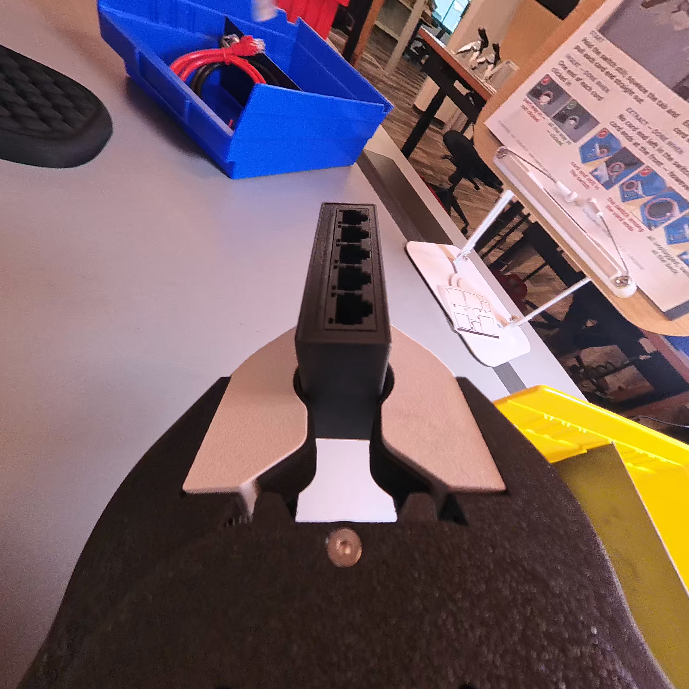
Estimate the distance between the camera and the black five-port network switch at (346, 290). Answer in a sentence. It's 8.6 cm away.
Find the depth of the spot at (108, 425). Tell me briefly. 16.7 cm from the camera.
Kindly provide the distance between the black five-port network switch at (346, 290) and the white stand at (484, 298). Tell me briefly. Best guess: 43.1 cm.
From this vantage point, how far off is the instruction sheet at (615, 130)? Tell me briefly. Looks like 28.6 cm.
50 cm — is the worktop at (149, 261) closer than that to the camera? yes
